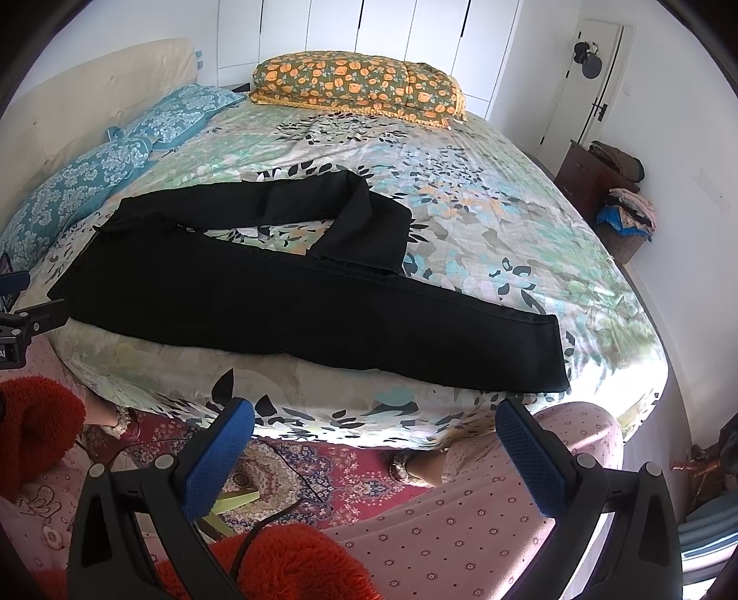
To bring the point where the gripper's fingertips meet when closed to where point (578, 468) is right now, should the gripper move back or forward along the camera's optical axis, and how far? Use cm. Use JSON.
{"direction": "back", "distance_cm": 7.0}

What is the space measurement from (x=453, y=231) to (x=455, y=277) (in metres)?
0.141

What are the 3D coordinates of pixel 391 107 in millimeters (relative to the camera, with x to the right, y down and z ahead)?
(76, -892, 960)

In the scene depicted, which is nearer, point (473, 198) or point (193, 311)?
point (193, 311)

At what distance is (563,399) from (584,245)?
1.621 ft

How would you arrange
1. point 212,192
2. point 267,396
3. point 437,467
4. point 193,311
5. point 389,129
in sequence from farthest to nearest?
point 389,129 → point 212,192 → point 437,467 → point 193,311 → point 267,396

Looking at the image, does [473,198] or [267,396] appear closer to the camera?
[267,396]

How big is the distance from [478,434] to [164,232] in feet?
2.098

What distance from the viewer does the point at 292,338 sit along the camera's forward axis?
0.318 m

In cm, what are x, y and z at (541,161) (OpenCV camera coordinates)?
(186.0, -172.7, 238.6)

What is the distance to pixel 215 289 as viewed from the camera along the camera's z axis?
0.351 metres

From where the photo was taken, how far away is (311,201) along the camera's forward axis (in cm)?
50.4

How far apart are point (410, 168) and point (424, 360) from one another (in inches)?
22.15

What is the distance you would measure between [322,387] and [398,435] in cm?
15.1

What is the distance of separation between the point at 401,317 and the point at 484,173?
65.0 cm

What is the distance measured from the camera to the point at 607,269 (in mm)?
537

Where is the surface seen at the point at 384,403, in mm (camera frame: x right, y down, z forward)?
(12, 94, 304)

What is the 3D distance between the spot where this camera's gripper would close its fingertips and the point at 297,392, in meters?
0.194

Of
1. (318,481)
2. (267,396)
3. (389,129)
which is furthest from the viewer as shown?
(389,129)

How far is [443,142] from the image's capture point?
85.5 centimetres

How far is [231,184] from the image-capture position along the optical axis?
544 mm

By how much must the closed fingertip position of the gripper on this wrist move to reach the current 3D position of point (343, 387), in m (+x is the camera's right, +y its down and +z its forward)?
(-0.034, 0.040, 0.176)

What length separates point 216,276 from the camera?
36.5 cm

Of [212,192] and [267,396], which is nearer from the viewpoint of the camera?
[267,396]

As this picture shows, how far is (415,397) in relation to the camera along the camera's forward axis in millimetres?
311

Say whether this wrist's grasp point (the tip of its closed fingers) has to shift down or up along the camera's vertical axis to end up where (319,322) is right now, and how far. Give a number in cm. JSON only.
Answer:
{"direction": "up", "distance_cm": 3.1}

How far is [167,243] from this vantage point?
397 millimetres
